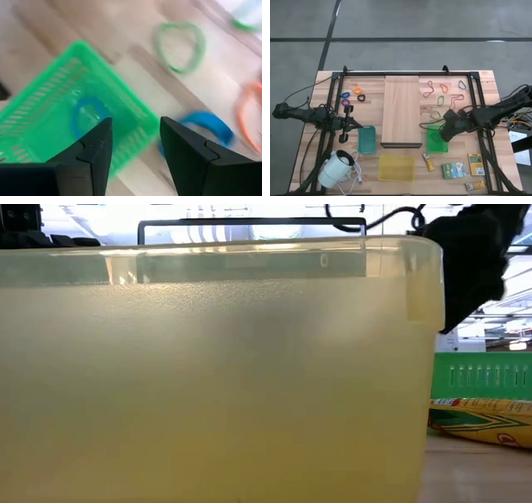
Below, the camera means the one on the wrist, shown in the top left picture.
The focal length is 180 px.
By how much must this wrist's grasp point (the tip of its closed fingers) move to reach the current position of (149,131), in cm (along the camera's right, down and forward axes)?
(1.0, 1.2, 5.1)

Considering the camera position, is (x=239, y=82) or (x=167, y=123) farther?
(x=239, y=82)

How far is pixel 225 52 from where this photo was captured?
0.214 metres

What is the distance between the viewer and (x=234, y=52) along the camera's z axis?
0.214m

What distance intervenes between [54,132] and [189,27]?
208mm

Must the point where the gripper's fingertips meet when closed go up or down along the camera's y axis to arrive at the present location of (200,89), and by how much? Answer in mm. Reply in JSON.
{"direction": "up", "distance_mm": 29}

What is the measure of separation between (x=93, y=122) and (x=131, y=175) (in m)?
0.076

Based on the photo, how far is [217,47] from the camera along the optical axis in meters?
0.215

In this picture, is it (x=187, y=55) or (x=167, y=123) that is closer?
(x=167, y=123)

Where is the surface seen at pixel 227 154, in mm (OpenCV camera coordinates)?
(35, 20, 65)

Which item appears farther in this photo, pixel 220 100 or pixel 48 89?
pixel 220 100

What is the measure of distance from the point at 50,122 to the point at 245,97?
0.763ft

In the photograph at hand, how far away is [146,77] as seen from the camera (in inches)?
8.48

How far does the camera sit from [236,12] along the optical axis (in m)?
0.217

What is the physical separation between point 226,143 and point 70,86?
7.55 inches

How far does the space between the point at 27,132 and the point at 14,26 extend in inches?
5.55

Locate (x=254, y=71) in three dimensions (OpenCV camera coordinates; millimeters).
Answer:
(144, -31, 211)

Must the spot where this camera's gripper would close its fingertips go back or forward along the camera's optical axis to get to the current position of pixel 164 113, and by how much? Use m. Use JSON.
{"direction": "forward", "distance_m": 0.102}

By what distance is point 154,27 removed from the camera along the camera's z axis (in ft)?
0.721

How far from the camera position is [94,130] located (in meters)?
0.085

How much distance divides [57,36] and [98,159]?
205 millimetres

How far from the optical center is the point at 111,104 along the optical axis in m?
0.211

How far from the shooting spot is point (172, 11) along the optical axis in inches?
8.67

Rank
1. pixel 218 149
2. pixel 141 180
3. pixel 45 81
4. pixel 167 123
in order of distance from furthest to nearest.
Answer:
pixel 141 180
pixel 45 81
pixel 167 123
pixel 218 149

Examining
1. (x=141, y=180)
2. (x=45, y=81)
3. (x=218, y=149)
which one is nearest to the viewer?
(x=218, y=149)

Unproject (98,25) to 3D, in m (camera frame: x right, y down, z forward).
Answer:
(-0.042, -0.092, 0.223)

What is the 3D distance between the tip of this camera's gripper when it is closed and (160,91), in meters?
0.111
